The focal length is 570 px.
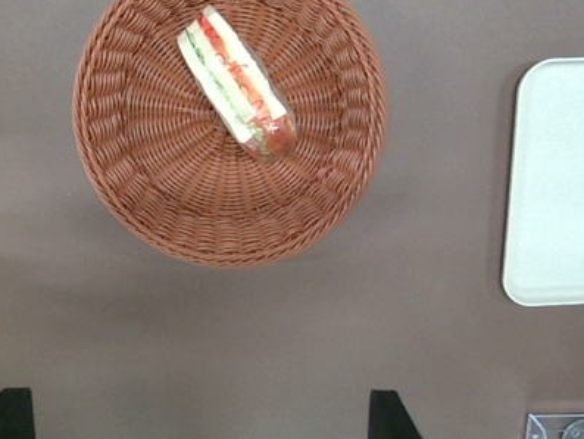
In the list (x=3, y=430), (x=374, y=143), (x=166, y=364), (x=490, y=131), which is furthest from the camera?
(x=166, y=364)

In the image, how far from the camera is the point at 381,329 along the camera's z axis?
65.9 centimetres

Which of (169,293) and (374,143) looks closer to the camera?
(374,143)

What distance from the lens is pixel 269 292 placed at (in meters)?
0.637

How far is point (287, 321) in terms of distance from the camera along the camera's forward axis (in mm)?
648

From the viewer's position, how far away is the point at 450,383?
684 millimetres

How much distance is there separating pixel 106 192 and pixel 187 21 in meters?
0.183

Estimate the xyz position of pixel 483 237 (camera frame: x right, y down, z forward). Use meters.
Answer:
(0.207, 0.020, 0.639)

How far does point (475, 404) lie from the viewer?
693 mm

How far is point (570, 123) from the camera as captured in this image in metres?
0.611

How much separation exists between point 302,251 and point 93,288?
0.789 ft

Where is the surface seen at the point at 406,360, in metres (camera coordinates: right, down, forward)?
(0.131, 0.162, 0.671)

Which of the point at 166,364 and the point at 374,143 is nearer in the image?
the point at 374,143

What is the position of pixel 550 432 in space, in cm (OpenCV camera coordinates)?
(30.9, 25.5, 70.8)

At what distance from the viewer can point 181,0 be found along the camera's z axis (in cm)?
52.8

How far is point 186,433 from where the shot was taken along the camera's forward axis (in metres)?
0.675

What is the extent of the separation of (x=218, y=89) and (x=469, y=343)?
41.4cm

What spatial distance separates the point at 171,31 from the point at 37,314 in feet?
1.130

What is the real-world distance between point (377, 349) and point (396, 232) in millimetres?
141

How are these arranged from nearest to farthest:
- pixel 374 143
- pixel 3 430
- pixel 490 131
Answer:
1. pixel 3 430
2. pixel 374 143
3. pixel 490 131

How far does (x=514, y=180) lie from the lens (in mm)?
622

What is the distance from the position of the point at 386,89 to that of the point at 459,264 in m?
0.210
